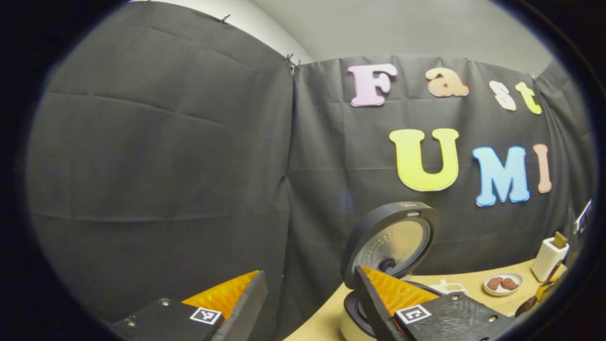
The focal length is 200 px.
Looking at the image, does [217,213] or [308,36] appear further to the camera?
[308,36]

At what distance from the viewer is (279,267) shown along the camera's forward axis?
0.900 metres

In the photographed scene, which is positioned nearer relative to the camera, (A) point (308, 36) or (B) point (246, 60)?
(B) point (246, 60)

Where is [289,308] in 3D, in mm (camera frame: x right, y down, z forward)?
(-96, 953, 878)

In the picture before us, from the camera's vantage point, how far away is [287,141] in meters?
1.116

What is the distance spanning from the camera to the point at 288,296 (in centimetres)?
90.7

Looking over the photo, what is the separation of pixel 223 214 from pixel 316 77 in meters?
1.116

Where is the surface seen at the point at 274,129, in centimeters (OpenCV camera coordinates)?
(-16.3, -26.5, 104.4)

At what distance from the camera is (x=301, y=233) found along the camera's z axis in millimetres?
954

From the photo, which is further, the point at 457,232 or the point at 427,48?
the point at 427,48

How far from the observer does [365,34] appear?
2182 mm

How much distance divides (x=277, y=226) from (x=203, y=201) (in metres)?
0.439

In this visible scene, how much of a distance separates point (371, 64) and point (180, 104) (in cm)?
111.5

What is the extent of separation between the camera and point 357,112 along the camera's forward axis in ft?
3.160

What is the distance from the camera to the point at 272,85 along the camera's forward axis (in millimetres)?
1074

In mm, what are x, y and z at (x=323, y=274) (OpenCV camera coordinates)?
(105, 620, 859)

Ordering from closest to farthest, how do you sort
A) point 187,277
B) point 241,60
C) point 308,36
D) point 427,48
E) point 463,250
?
point 187,277 < point 463,250 < point 241,60 < point 427,48 < point 308,36

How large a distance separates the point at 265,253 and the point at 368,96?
109.7cm

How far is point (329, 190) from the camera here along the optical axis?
932 mm

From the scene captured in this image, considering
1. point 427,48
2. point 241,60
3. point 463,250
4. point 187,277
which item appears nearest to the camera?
point 187,277

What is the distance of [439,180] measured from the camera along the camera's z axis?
688mm

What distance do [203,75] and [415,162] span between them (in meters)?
1.051

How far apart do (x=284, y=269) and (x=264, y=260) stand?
0.670 ft
